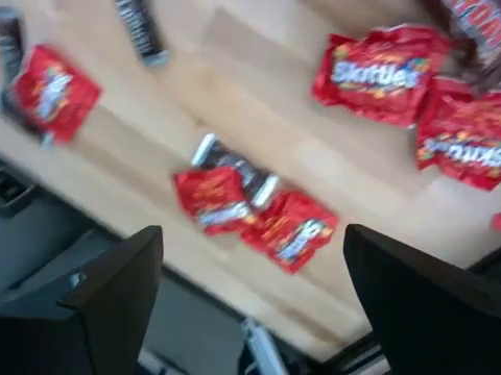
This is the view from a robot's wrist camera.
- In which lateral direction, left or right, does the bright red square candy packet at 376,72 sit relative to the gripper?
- Right
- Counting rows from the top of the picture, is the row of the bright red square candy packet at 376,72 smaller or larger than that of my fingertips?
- Smaller
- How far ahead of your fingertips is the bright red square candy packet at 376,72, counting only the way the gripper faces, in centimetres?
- 14.8 centimetres
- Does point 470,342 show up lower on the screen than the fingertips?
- Yes
